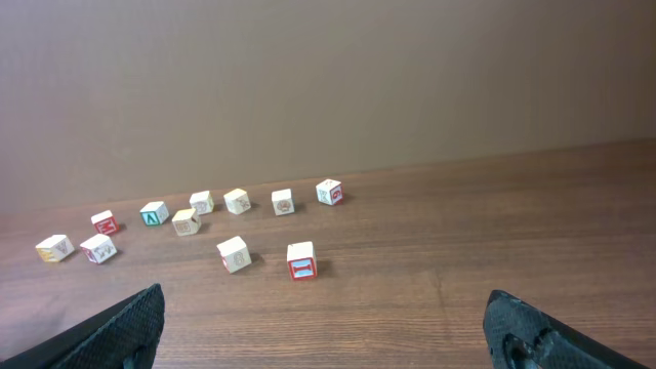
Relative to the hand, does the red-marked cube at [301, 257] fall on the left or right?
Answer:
Left.
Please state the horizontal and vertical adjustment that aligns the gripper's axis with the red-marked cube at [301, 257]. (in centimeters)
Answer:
2.7 cm left / 16.0 cm down.
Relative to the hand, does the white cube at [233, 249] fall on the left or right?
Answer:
Left.
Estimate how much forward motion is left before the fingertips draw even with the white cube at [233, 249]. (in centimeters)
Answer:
26.7 cm.
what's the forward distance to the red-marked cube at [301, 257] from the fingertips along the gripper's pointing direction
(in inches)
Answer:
9.2 in.
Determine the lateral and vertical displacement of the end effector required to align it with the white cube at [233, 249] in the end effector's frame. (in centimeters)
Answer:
11.5 cm left / 17.3 cm down.
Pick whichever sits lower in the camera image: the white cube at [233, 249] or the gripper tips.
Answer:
The gripper tips.
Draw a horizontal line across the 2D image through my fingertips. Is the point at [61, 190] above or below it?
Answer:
Above.
